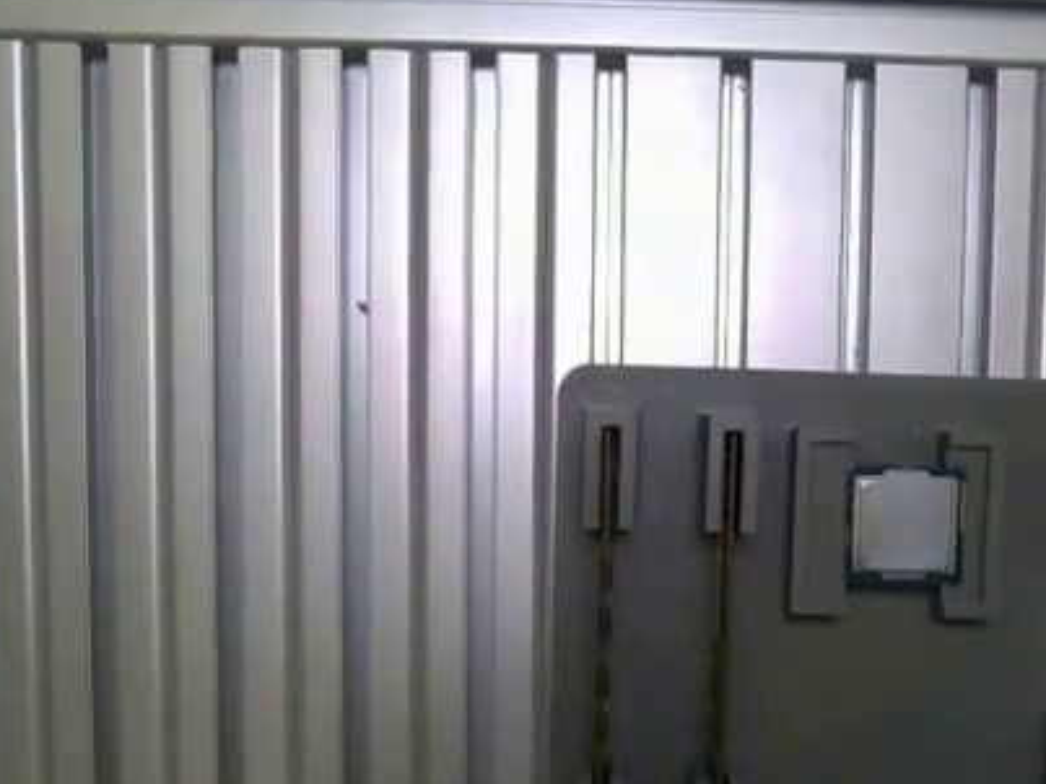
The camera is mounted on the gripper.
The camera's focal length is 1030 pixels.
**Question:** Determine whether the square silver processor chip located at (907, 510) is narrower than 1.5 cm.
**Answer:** no

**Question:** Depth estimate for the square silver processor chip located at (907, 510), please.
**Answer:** 31.1 cm

